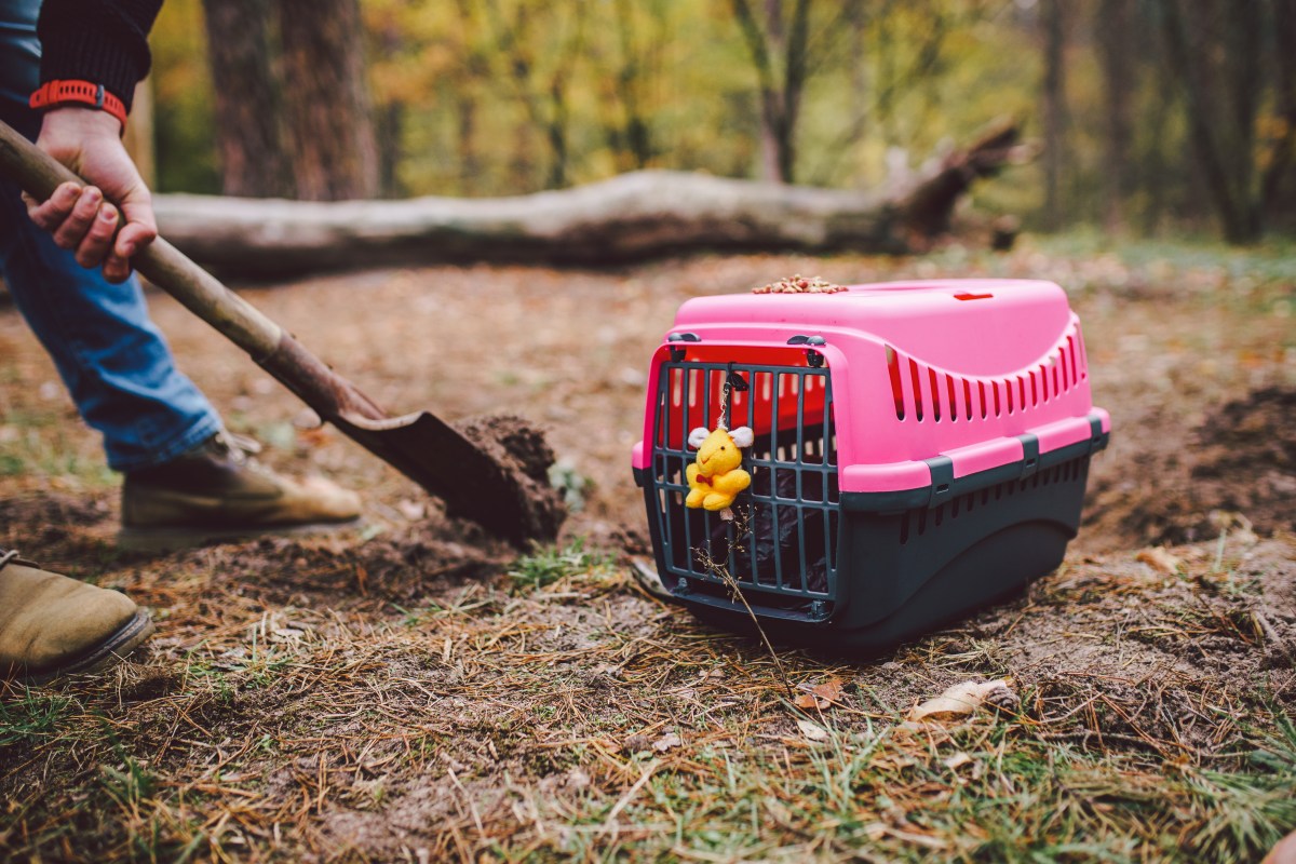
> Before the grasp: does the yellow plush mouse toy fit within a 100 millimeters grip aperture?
Yes
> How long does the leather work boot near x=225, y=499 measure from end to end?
313 millimeters
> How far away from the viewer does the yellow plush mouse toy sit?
898 millimeters
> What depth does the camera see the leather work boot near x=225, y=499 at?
1281 millimeters
